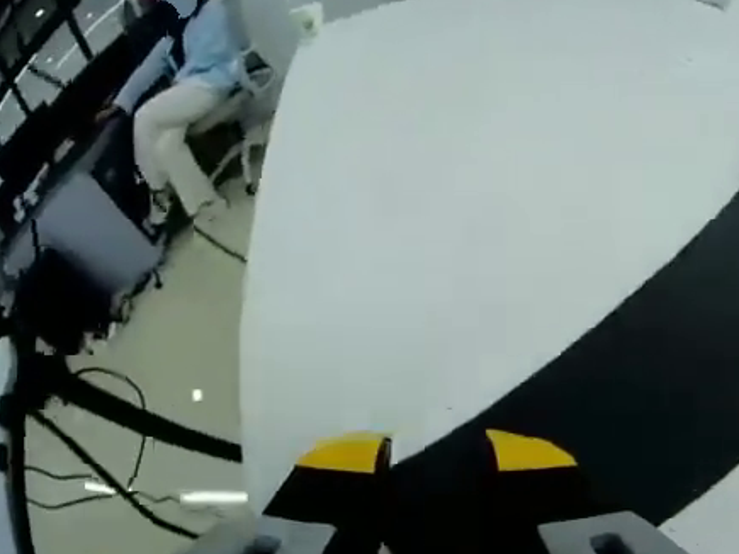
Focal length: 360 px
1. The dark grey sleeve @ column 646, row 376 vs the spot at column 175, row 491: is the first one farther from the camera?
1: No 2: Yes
1: No
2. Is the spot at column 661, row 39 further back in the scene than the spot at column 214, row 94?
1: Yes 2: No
2: No
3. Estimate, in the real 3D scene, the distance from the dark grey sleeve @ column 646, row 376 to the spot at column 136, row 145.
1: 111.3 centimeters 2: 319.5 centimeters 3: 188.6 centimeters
3: 188.6 centimeters
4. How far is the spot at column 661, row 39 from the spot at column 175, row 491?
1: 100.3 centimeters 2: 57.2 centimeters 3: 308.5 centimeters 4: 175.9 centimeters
4: 175.9 centimeters
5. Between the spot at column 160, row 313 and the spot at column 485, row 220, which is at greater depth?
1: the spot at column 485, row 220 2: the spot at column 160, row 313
2: the spot at column 160, row 313
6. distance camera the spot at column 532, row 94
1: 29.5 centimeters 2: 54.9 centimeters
1: 29.5 centimeters
